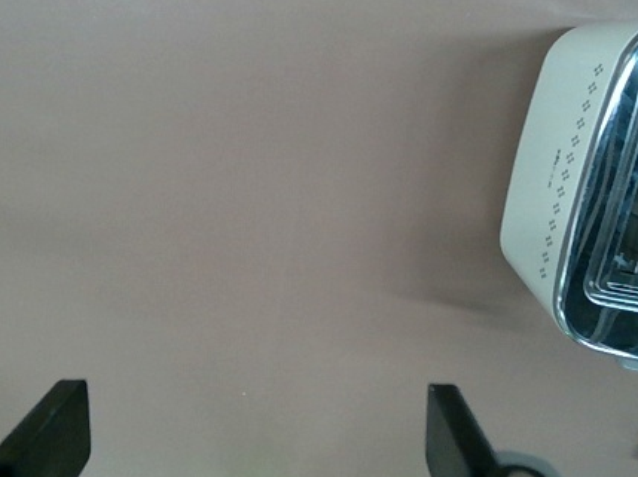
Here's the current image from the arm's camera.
With respect to the gripper, is the toaster @ (x=635, y=232) located on the left or on the right?
Options: right | left
right
What's the remaining forward stroke to the toaster @ (x=635, y=232)?
Options: 5 inches | 10 inches | 1 inch | 3 inches
10 inches
